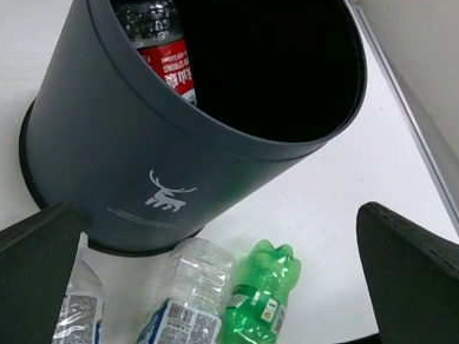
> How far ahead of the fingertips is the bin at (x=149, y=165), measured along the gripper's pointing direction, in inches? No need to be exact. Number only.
5
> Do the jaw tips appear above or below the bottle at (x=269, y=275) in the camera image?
above
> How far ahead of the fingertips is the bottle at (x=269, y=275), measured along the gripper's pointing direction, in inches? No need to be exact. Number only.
5
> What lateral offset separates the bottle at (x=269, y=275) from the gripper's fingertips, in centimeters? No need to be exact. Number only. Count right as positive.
4
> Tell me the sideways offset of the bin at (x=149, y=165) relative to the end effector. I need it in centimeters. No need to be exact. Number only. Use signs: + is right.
-5
